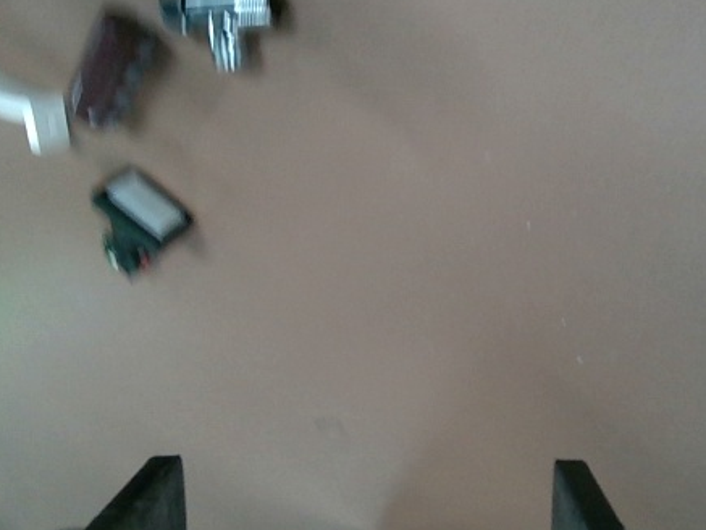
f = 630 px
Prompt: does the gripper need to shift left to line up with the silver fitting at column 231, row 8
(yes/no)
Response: yes

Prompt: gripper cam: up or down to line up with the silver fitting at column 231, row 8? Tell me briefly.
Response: Needs to go up.

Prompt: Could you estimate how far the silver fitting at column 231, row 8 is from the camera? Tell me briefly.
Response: It's about 11.8in away.

